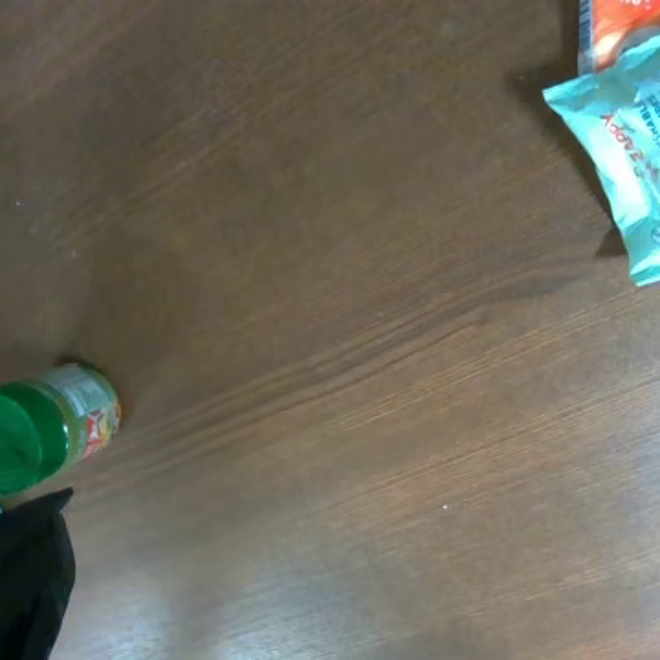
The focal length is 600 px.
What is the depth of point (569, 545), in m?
0.377
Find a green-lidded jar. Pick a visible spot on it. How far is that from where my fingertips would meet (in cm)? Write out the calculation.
Where the fingertips would meet: pixel (362, 546), depth: about 9.5 cm
Green-lidded jar: pixel (48, 418), depth: about 35.9 cm
Ahead = object depth - fingertip depth = 35.9 - 9.5 = 26.4 cm
Right of the fingertips: about -19.1 cm
Down from the fingertips: about 2.0 cm
Distance = sqrt(ahead^2 + right^2 + down^2) = sqrt(26.4^2 + (-19.1)^2 + 2.0^2) = 32.6 cm
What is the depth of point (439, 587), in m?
0.401
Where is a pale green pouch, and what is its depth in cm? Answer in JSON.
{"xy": [644, 110], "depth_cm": 28.6}
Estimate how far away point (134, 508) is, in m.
0.443
